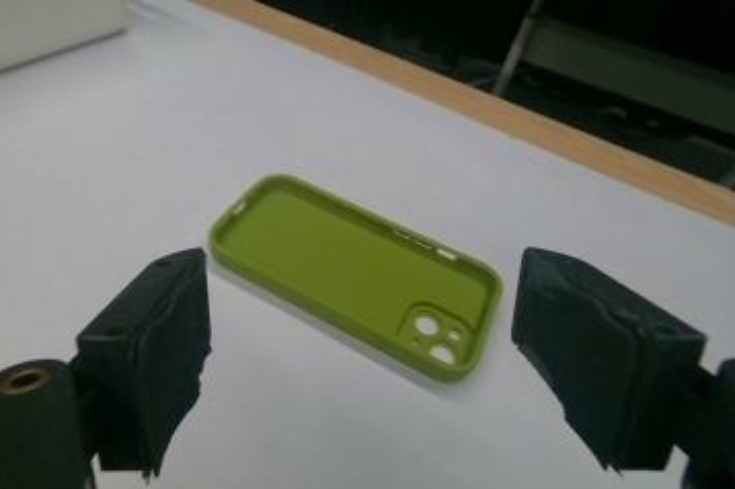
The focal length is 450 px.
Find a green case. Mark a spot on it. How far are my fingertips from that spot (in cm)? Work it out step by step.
Where the fingertips would meet: pixel (356, 280), depth ≈ 11.2 cm
Green case: pixel (399, 290), depth ≈ 23.9 cm
Forward = object depth − fingertip depth = 23.9 − 11.2 = 12.7 cm
Right of the fingertips ≈ 3.3 cm
Down from the fingertips ≈ 1.5 cm
Straight-line distance = √(forward² + right² + down²) = √(12.7² + 3.3² + 1.5²) = 13.2 cm
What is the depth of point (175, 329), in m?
0.077
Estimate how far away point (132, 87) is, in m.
0.347
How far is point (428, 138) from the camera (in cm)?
34.9
